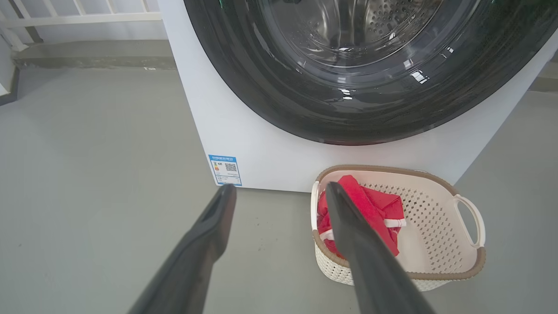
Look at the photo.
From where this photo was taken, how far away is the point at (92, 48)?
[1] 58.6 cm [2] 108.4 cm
2
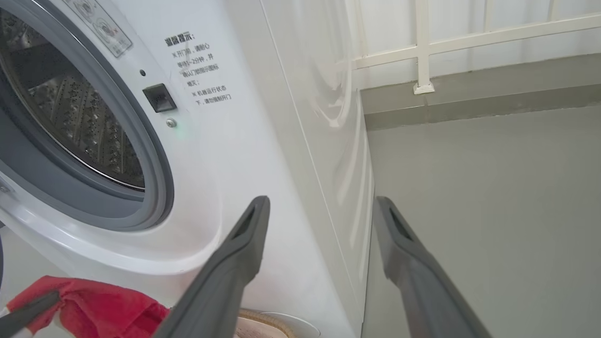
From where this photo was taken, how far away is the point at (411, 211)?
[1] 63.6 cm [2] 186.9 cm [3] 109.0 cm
1
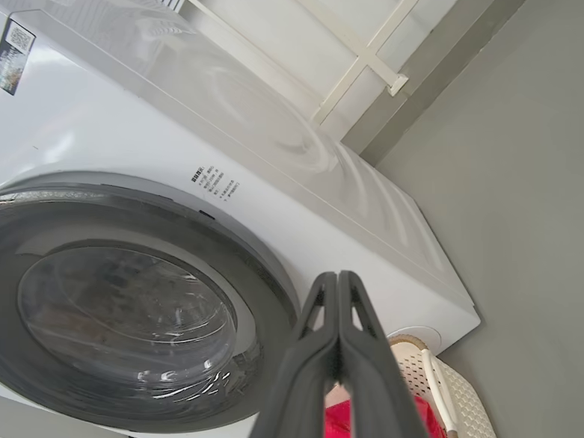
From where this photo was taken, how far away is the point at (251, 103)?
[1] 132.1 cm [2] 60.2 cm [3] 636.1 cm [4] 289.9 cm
2
